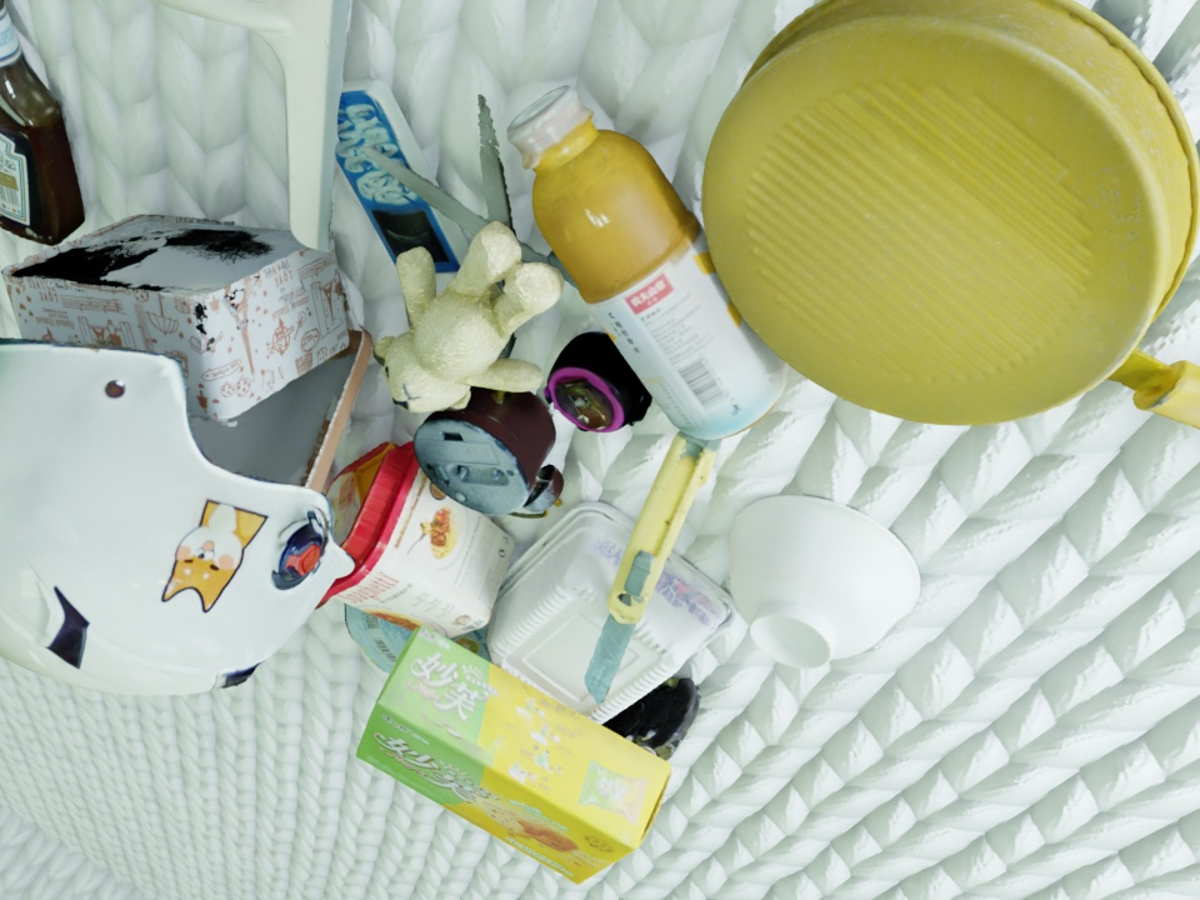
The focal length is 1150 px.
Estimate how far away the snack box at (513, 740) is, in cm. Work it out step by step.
Endpoints: (384, 687), (646, 834)
True size ≈ 22.4 cm
Size in the image = √((646 - 384)² + (834 - 687)²) = 300 px
Depth = focal length · true size / size in the image = 1150 · 22.4 / 300 = 85.9 cm
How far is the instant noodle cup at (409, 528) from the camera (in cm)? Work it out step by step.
Endpoints: (411, 443), (411, 627)
True size ≈ 13.3 cm
Size in the image = 627 - 443 = 184 px
Depth = focal length · true size / size in the image = 1150 · 13.3 / 184 = 83.1 cm
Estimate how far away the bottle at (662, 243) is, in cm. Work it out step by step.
Endpoints: (532, 102), (749, 428)
True size ≈ 19.3 cm
Size in the image = √((749 - 532)² + (428 - 102)²) = 392 px
Depth = focal length · true size / size in the image = 1150 · 19.3 / 392 = 56.6 cm
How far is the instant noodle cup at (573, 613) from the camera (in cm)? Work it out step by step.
Endpoints: (520, 557), (675, 674)
True size ≈ 13.7 cm
Size in the image = √((675 - 520)² + (674 - 557)²) = 194 px
Depth = focal length · true size / size in the image = 1150 · 13.7 / 194 = 81.2 cm
